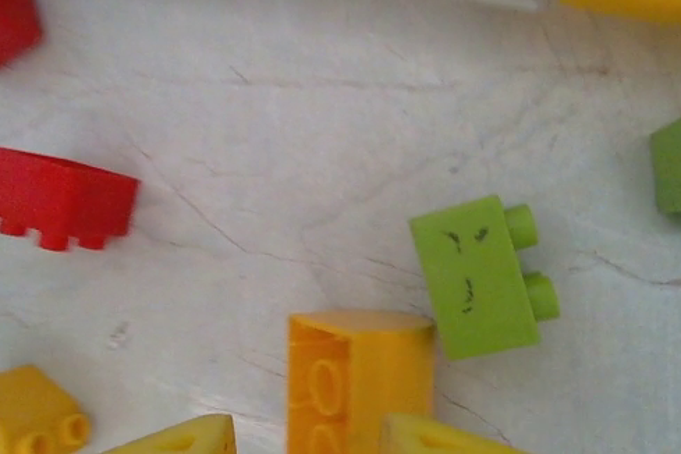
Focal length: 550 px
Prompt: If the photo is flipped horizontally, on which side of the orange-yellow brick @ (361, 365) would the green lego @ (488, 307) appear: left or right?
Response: Left

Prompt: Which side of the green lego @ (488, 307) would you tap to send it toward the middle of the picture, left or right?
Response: Right

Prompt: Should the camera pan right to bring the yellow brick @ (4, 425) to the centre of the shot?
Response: No

